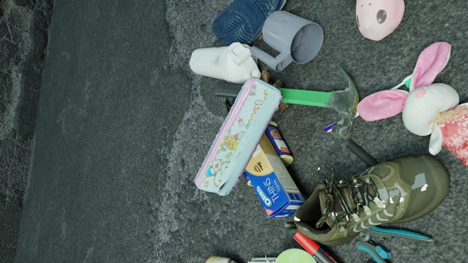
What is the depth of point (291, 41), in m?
0.652
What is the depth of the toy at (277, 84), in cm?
72.2
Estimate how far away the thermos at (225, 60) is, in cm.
83.7
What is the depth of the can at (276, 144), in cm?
70.6
